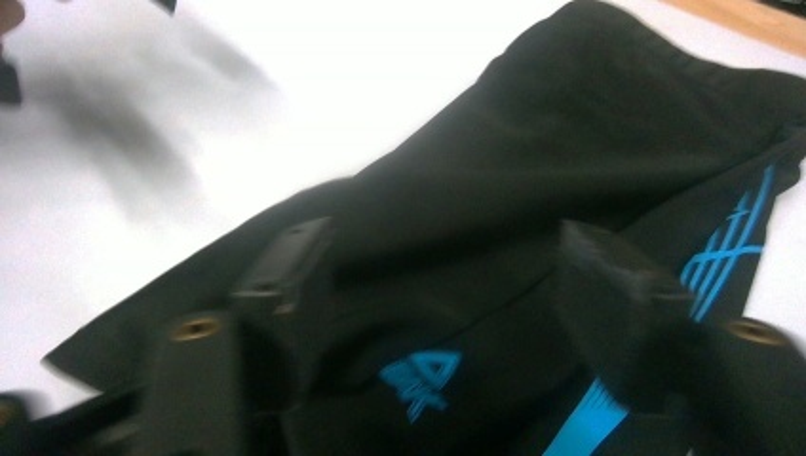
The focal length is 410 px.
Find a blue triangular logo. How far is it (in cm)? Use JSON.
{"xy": [424, 373], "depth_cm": 16.6}
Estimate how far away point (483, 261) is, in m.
0.194
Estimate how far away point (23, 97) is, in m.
0.269
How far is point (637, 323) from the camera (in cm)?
7.0
